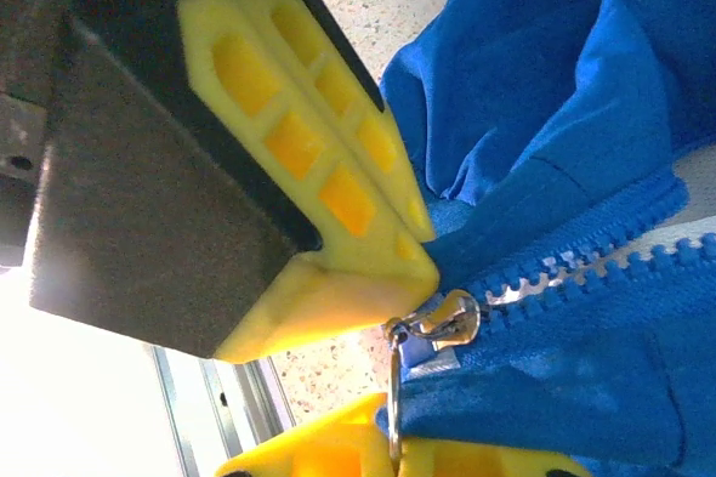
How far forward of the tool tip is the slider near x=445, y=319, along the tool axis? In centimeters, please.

Something like 0.6 cm.

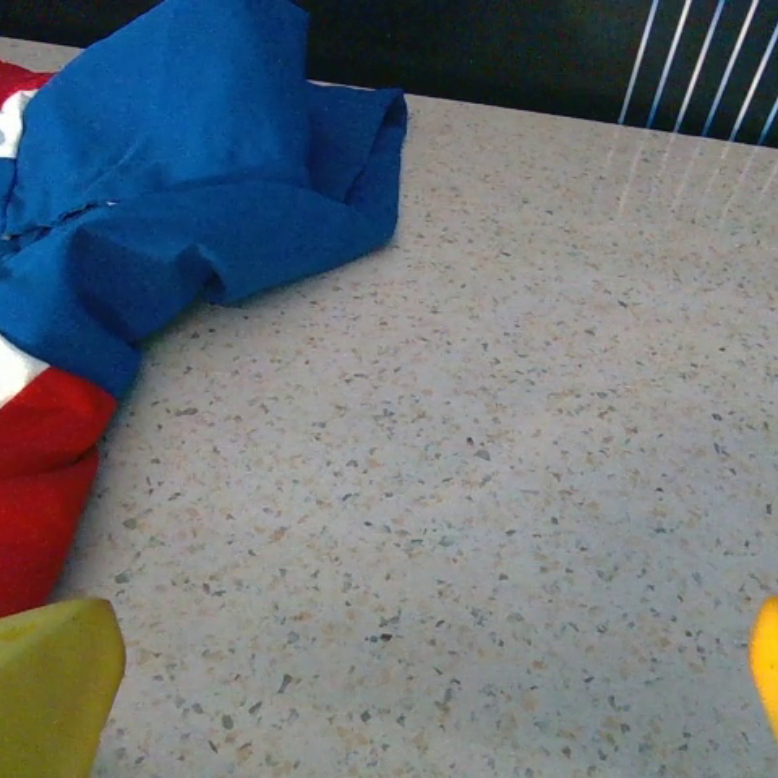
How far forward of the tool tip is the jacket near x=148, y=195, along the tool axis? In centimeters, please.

Something like 16.1 cm.

